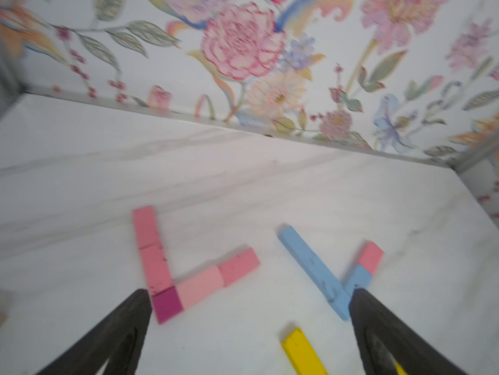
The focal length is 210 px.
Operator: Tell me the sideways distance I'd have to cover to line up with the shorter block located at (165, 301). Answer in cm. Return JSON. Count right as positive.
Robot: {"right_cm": -10.7}
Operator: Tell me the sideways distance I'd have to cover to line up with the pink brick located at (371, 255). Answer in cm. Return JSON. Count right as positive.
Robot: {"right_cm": 21.5}
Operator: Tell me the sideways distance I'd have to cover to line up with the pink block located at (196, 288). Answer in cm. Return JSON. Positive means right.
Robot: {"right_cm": -7.2}
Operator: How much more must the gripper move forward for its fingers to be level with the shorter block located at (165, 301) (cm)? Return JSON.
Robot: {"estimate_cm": 10.9}
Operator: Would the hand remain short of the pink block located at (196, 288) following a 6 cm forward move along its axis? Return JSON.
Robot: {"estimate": true}
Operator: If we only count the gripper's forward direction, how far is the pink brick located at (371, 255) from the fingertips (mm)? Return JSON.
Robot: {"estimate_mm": 218}
